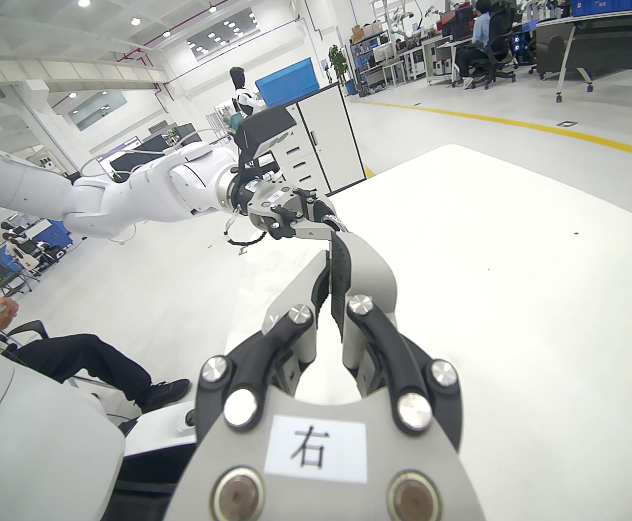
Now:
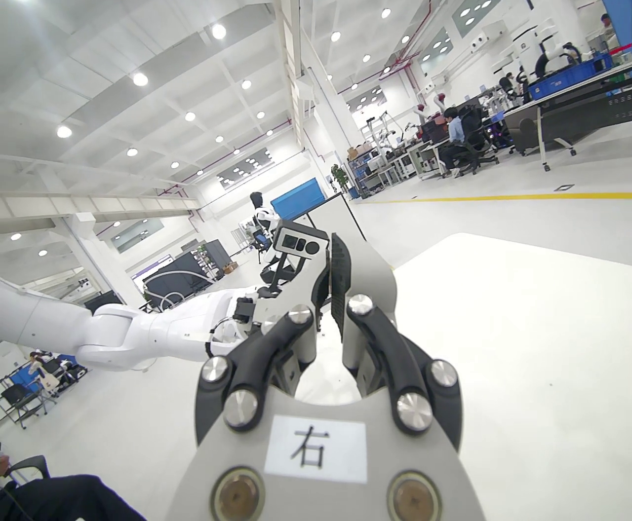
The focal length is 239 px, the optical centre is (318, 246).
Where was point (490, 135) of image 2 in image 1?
[515, 45]
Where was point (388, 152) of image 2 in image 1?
[399, 40]
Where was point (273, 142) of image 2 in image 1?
[260, 2]
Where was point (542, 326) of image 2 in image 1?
[500, 232]
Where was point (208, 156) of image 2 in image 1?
[177, 12]
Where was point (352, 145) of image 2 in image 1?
[358, 22]
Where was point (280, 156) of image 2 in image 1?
[267, 22]
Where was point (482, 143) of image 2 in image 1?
[504, 53]
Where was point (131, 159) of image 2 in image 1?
[84, 11]
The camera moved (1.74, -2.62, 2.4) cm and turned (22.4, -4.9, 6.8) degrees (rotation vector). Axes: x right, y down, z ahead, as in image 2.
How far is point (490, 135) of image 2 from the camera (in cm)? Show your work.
Same point in image 1: (515, 45)
Lens distortion: too large to triangulate
Depth by eye ≈ 432.9 cm
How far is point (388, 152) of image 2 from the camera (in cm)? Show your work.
Same point in image 1: (399, 40)
Lens distortion: too large to triangulate
Depth by eye ≈ 635.4 cm
